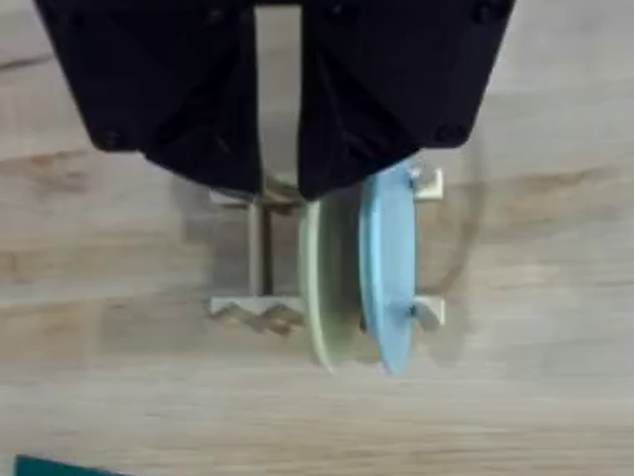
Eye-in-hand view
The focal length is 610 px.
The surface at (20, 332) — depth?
The depth is 0.359 m.
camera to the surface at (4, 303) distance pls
It's about 0.360 m away.
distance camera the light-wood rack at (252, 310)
About 0.331 m.
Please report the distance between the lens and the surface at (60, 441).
Maybe 0.356 m.
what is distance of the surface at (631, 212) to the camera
I'd say 0.330 m.
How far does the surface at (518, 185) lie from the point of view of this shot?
Around 0.335 m.
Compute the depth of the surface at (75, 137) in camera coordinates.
About 0.357 m from the camera.
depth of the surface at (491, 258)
0.336 m from the camera.
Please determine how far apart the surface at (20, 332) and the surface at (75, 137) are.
Just about 0.122 m.
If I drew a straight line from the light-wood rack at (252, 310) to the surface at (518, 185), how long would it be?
Close to 0.159 m.
